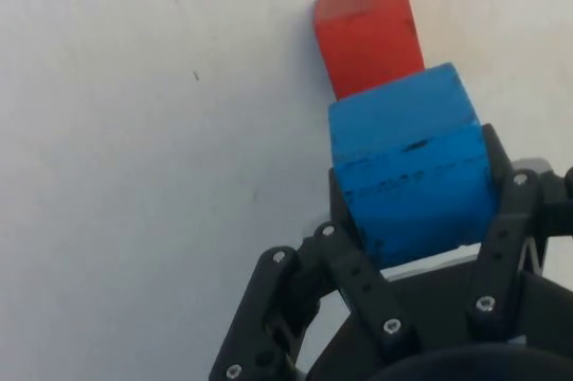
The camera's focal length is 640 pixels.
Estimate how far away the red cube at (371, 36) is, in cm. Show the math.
True size ~ 4.7 cm
Endpoints: (321, 51), (414, 25)
Apparent size = sqrt((414 - 321)**2 + (51 - 25)**2) = 97 px
Distance = focal length * true size / apparent size = 640 * 4.7 / 97 = 31.0 cm
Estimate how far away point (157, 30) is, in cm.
36.4
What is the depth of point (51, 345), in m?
0.500
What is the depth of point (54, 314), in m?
0.482
